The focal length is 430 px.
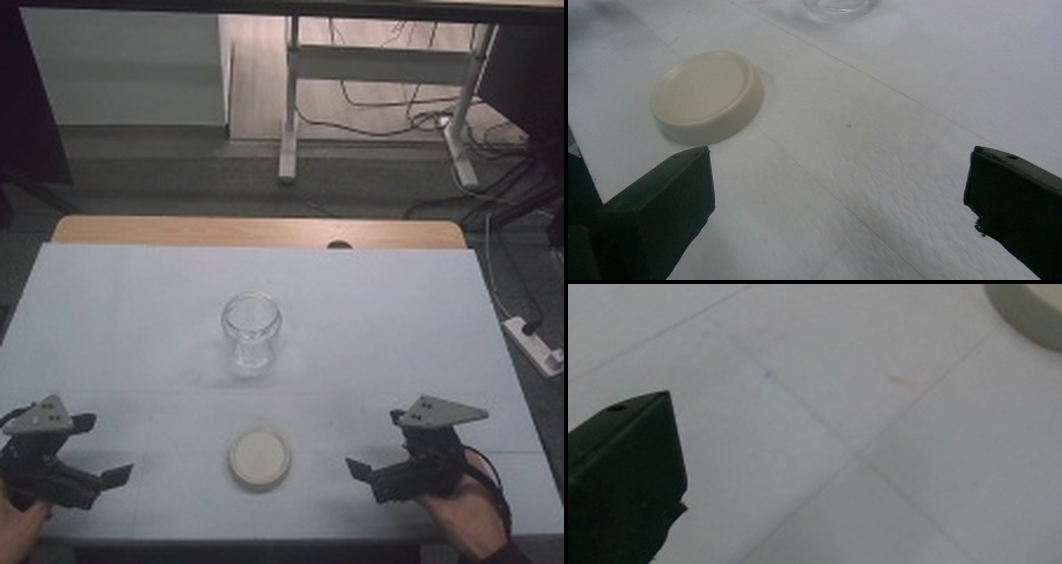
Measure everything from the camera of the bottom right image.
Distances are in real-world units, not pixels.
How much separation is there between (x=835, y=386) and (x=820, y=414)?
1.5 centimetres

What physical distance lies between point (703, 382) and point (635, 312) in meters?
0.045

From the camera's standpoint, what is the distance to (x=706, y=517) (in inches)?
5.75

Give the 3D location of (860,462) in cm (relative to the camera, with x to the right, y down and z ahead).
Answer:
(1.8, 1.5, 16.2)

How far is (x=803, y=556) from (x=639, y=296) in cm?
13.1

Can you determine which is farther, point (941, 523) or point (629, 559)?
point (941, 523)

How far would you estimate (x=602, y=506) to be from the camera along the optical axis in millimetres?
68

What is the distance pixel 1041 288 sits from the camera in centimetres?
19.8

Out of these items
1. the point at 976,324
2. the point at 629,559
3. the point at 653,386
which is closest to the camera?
the point at 629,559

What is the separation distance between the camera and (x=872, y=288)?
0.212 meters

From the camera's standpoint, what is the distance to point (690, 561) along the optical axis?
0.138 meters

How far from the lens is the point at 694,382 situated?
17.3 centimetres

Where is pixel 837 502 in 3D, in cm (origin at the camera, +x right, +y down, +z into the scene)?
(0.9, 2.8, 15.3)

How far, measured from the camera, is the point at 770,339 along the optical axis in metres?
0.188

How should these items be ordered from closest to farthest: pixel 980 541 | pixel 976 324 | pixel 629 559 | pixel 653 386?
1. pixel 629 559
2. pixel 980 541
3. pixel 653 386
4. pixel 976 324

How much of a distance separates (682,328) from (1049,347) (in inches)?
6.78

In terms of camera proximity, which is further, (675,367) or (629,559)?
(675,367)

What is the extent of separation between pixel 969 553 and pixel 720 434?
0.101m

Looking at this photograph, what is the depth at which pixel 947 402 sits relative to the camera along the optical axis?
0.181 meters

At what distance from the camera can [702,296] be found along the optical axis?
19.7cm

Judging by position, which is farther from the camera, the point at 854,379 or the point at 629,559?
the point at 854,379

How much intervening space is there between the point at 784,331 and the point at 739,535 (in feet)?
0.300

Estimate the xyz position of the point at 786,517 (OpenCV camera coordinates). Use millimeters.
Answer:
(-9, 33, 148)
